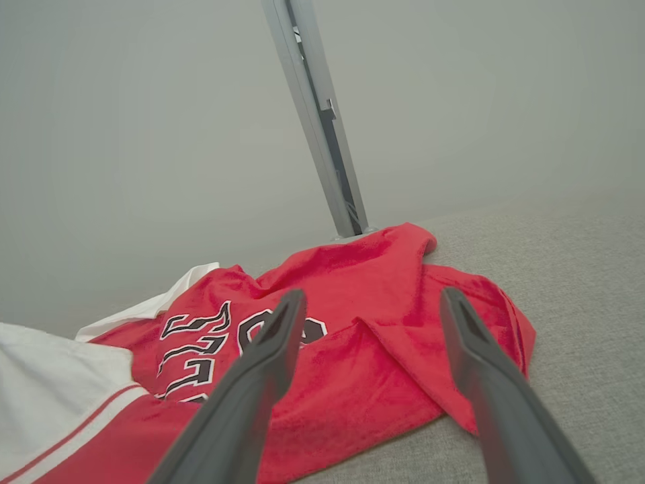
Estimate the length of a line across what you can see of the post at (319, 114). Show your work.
Actual span: about 7.3 cm
Opposite edges: (300, 120), (339, 108)
Span in pixels = sqrt((339 - 300)^2 + (120 - 108)^2) = 41 px
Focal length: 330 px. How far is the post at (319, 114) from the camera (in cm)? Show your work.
Distance from the camera = focal length * actual span / span in pixels = 330 * 7.3 / 41 = 58.8 cm
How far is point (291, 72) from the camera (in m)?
0.562
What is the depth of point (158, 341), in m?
0.263
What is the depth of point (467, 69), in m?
0.563
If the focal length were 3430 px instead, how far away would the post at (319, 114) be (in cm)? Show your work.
Distance from the camera = focal length * actual span / span in pixels = 3430 * 7.3 / 41 = 610.7 cm
